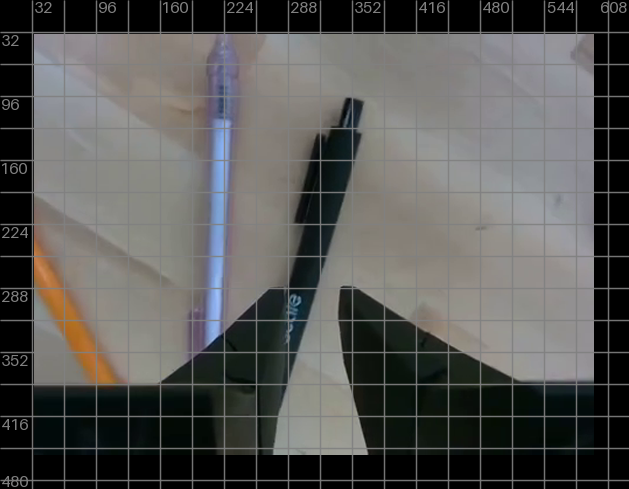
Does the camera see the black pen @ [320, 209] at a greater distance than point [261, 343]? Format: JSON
{"answer": true}
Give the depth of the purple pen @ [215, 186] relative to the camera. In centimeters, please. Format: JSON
{"answer_cm": 12.6}
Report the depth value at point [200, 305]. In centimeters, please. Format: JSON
{"answer_cm": 15.2}
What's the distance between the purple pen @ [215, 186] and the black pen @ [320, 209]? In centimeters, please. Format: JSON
{"answer_cm": 3.6}
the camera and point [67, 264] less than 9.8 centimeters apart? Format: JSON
{"answer": false}
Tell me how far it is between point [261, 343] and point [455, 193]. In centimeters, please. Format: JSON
{"answer_cm": 8.9}
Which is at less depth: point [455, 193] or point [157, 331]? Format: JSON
{"answer": "point [455, 193]"}
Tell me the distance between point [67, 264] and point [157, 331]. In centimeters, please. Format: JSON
{"answer_cm": 4.6}
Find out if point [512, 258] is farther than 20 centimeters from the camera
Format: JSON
{"answer": false}
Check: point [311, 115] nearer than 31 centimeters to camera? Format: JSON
{"answer": true}
